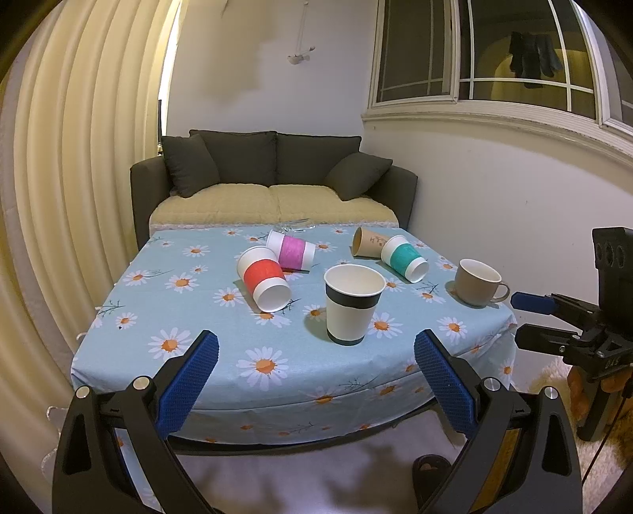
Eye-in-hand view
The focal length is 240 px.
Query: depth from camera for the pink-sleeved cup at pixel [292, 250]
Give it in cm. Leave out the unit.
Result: 45
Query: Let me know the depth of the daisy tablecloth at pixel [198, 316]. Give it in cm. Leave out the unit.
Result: 32
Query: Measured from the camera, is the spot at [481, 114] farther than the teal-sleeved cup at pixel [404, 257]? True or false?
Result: True.
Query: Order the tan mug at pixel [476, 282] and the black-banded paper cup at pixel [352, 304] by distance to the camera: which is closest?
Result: black-banded paper cup
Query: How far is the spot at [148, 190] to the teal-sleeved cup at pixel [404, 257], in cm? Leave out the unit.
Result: 97
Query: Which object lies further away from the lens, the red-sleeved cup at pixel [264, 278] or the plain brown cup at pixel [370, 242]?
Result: plain brown cup
